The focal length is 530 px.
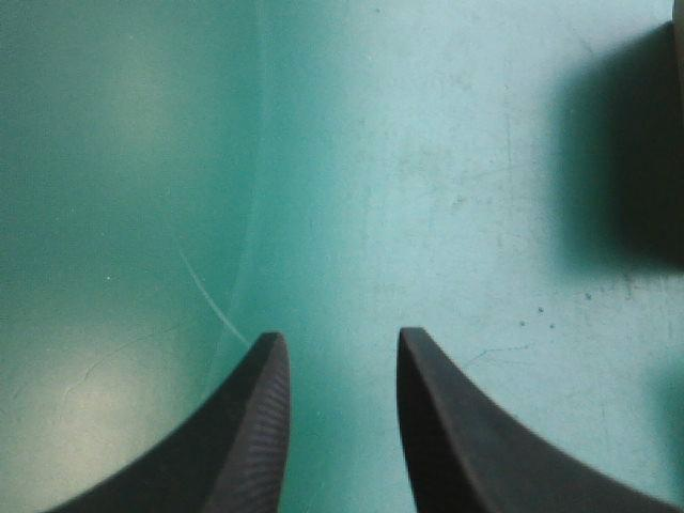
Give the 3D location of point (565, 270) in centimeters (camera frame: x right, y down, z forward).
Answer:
(13.5, 2.4, 31.5)

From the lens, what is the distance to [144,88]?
34.2cm

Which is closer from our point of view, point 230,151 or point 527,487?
point 527,487

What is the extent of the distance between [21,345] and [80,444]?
6.5 cm

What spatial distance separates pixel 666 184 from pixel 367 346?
0.21 m

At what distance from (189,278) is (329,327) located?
86mm

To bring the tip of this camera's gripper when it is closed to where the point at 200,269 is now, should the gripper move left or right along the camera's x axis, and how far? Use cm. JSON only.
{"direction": "left", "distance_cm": 8.2}

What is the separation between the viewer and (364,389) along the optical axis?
294 mm

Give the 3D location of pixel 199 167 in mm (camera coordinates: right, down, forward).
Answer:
(-86, -39, 328)

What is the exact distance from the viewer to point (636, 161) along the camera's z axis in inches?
13.19

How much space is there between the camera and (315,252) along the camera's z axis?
0.31 m

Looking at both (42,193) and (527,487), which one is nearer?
(527,487)

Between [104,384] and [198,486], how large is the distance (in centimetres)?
25.9

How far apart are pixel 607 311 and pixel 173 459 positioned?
0.975ft

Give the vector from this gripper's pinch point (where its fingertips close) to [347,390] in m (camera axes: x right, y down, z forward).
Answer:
(0.004, 0.058, 0.173)

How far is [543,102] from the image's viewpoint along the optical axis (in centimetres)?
34.5

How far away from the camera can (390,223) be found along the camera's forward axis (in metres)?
0.32

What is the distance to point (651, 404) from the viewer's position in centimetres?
29.5

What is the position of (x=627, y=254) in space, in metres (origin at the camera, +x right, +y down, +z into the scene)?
(0.173, 0.015, 0.318)

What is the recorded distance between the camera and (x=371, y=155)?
0.33 m

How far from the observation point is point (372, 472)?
282 millimetres

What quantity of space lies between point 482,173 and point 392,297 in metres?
0.10

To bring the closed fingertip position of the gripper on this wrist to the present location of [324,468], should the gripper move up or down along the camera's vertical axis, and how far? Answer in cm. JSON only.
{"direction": "down", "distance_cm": 9.5}

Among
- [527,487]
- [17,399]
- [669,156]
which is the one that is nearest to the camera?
[527,487]

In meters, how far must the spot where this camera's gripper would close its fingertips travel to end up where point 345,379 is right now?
0.18

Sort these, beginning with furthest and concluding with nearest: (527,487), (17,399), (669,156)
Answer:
1. (669,156)
2. (17,399)
3. (527,487)

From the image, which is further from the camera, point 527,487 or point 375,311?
point 375,311
